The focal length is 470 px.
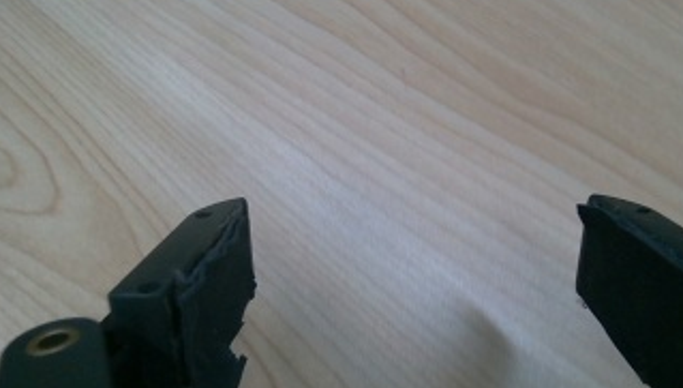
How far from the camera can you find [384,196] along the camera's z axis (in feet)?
0.44

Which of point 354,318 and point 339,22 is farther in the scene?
point 339,22

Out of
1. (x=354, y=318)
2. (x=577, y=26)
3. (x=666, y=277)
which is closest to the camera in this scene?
(x=666, y=277)

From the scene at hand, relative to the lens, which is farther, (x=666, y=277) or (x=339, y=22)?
(x=339, y=22)

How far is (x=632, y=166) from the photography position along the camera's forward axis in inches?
5.75

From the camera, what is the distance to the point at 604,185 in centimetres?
14.2

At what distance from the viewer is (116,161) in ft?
0.43

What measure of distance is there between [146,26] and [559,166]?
14.1cm

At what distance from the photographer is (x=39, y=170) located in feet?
0.42

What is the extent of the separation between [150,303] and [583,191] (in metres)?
0.13

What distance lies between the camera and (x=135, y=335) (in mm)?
65

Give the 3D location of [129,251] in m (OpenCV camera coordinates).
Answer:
(-0.052, 0.014, 0.119)

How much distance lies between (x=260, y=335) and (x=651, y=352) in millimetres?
81

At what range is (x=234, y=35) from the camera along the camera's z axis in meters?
0.16

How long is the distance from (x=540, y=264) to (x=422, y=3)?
107mm

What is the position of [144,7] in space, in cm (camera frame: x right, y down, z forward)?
(-6.5, -6.2, 16.0)

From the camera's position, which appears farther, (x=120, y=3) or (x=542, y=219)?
(x=120, y=3)

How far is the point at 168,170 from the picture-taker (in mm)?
131

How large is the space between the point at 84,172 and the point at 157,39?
0.168 feet

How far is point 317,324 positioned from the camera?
0.12 meters

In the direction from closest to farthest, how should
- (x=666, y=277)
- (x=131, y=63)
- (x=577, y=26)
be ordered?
1. (x=666, y=277)
2. (x=131, y=63)
3. (x=577, y=26)

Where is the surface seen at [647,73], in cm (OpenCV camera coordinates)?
(11.7, -4.6, 16.8)

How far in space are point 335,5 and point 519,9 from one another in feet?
0.24
